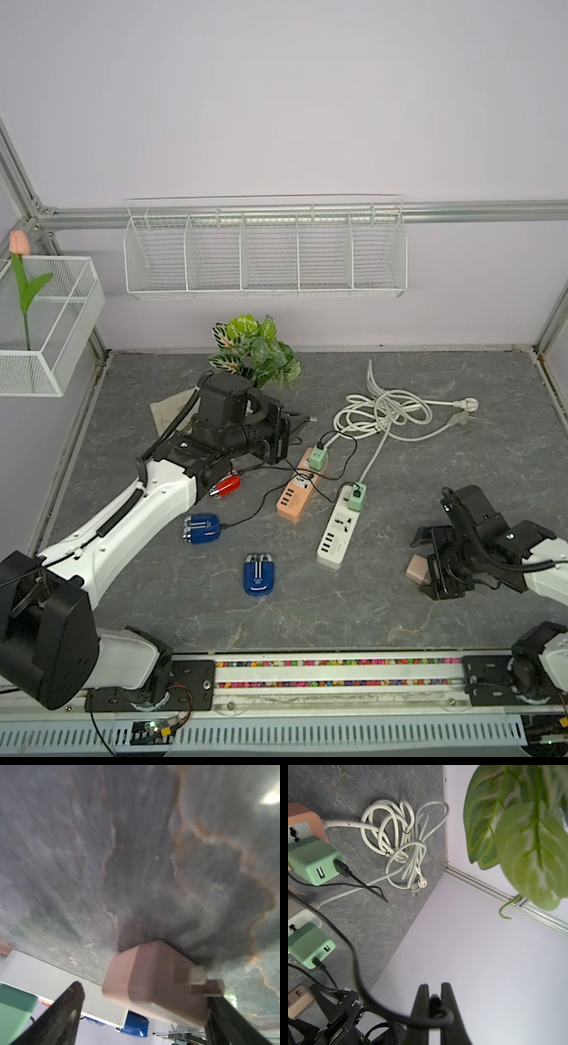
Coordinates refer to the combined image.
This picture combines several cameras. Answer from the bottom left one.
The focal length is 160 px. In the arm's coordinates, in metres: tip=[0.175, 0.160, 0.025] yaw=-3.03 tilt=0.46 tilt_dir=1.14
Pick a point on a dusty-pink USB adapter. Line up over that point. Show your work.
Dusty-pink USB adapter: at (145, 978)
Going straight down, the gripper lands at: (148, 960)
Offset right in the image ≈ 0.003 m
Offset up in the image ≈ 0.033 m (measured parallel to the ground, though from here the point appears below the landing spot)
Image right, in the arm's axes = (cos(yaw), sin(yaw)) = (cos(-3.03), sin(-3.03)) = (-0.994, -0.111)
Image up, in the arm's axes = (-sin(yaw), cos(yaw)) = (0.111, -0.994)
Move = offset right × image right + offset up × image up = 0.003 × (-0.994, -0.111) + 0.033 × (0.111, -0.994) = (0.001, -0.033) m
Target = tip + move = (0.175, 0.160) + (0.001, -0.033) = (0.176, 0.127) m
Length of the move = √(0.001² + (-0.033)²) = 0.033 m
Lined up to begin with (within 0.02 m)? 0.033 ≥ 0.02, so no
